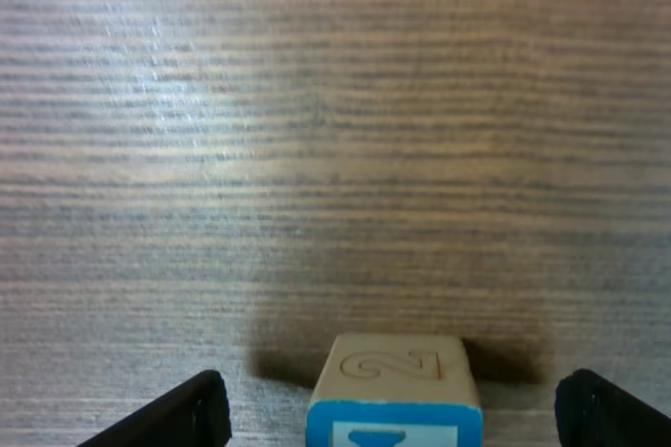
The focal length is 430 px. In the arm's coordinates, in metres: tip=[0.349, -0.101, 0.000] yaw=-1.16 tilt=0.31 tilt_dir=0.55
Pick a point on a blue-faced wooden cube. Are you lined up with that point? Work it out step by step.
Blue-faced wooden cube: at (394, 414)
Spot straight below the gripper: (395, 394)
Gap right in the image ≈ 0.000 m
Gap up in the image ≈ 0.008 m (measured parallel to the ground, though from here the point appears below the landing spot)
Image right, in the arm's axes = (cos(yaw), sin(yaw)) = (cos(-1.16), sin(-1.16)) = (0.399, -0.917)
Image up, in the arm's axes = (-sin(yaw), cos(yaw)) = (0.917, 0.399)
Move = gap right × image right + gap up × image up = 0.000 × (0.399, -0.917) + 0.008 × (0.917, 0.399) = (0.007, 0.003) m
Goal = tip + move = (0.349, -0.101) + (0.007, 0.003) = (0.356, -0.098) m
Distance to move = √(0.007² + 0.003²) = 0.008 m
Lined up (within 0.02 m)? 0.008 < 0.02, so yes
